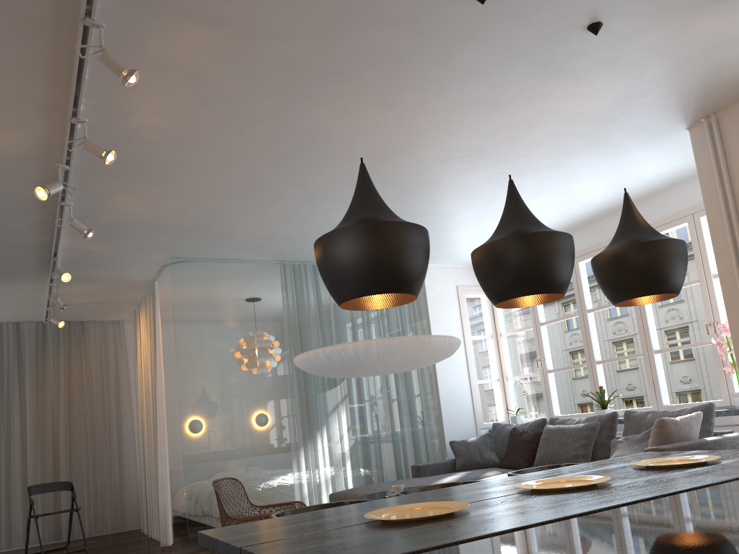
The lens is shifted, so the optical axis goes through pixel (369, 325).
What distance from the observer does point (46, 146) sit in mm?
3693

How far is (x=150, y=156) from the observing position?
3.97 metres

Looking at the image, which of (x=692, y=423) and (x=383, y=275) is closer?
(x=383, y=275)

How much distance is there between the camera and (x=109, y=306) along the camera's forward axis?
780cm

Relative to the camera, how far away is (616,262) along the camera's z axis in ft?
9.19

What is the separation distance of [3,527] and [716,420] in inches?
301

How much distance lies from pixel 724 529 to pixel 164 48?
10.1 feet

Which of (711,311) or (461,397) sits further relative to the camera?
(461,397)

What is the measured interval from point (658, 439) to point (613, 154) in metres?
2.11

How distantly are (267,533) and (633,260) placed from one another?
188 cm

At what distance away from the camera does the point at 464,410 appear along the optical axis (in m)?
7.33

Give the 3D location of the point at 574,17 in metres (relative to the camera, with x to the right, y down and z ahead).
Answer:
(0.98, -1.46, 3.04)

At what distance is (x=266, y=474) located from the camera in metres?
6.11

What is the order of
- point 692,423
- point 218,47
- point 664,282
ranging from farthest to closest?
point 692,423, point 218,47, point 664,282

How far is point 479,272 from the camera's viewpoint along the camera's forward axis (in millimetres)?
2548

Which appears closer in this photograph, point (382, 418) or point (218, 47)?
point (218, 47)

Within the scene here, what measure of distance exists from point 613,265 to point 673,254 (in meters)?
0.25

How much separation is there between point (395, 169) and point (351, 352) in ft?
4.65

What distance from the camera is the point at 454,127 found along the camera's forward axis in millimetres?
4035

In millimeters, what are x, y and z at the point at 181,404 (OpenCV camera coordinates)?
(-1730, 730, 5871)

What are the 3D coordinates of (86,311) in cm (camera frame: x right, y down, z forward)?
(-349, -17, 789)

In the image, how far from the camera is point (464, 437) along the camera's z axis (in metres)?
7.26

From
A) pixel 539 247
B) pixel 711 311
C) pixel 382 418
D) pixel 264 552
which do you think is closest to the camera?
pixel 264 552
